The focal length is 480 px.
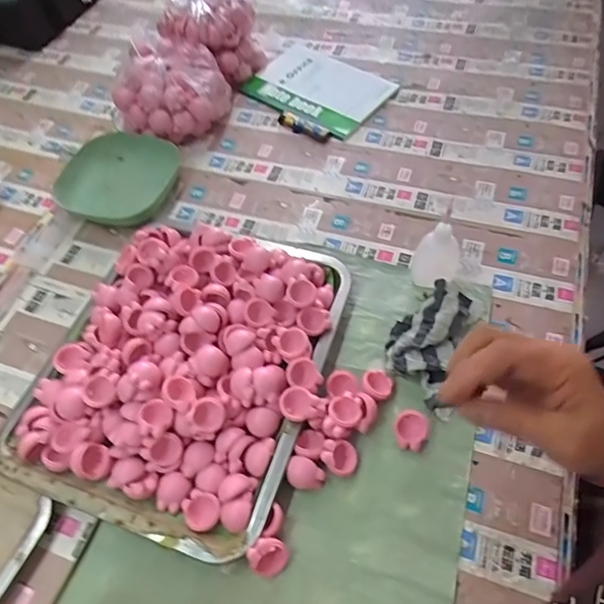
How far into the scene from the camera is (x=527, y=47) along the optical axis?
70.5 centimetres

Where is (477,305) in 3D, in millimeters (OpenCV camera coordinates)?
(181, 3, 497)

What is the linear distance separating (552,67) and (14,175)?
0.765 metres

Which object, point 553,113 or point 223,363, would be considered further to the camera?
point 553,113

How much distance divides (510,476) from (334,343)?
0.195 m

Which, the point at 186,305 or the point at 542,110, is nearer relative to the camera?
the point at 186,305

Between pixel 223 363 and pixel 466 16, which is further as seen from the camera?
pixel 466 16

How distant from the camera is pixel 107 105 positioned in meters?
0.726

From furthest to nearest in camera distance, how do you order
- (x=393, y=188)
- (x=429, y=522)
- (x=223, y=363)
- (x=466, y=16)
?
(x=466, y=16)
(x=393, y=188)
(x=223, y=363)
(x=429, y=522)

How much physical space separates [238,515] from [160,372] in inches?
5.54

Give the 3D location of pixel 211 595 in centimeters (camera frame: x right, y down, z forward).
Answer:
(-7.1, 23.1, 38.0)

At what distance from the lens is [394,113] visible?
2.223 feet

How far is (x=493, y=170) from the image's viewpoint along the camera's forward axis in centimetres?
59.7

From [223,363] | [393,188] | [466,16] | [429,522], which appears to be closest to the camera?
[429,522]

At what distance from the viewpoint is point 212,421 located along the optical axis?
1.369ft

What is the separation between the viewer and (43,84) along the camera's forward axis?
775 millimetres

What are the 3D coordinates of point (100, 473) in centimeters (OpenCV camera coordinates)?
(-17.5, 14.9, 41.9)

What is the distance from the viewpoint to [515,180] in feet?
1.904

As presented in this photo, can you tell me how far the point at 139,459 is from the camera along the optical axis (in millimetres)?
419

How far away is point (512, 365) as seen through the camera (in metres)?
0.307

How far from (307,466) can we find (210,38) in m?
0.581

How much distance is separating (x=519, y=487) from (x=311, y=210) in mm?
365

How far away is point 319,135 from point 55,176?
36.1cm
